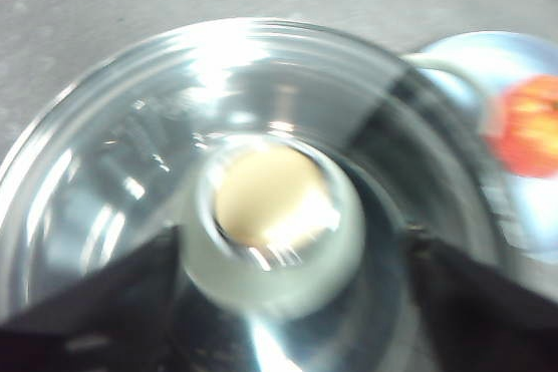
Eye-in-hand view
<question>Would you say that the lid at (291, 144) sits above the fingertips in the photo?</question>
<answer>yes</answer>
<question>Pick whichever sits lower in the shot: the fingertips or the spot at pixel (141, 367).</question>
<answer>the spot at pixel (141, 367)</answer>
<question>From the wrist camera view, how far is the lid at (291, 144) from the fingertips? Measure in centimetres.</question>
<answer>around 4.0cm</answer>
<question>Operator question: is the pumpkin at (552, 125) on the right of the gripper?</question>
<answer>yes</answer>
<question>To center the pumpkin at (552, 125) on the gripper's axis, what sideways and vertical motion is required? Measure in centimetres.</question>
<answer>18.9cm to the right; 3.2cm down</answer>
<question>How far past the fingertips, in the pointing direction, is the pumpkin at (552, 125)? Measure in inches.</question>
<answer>around 8.0in</answer>
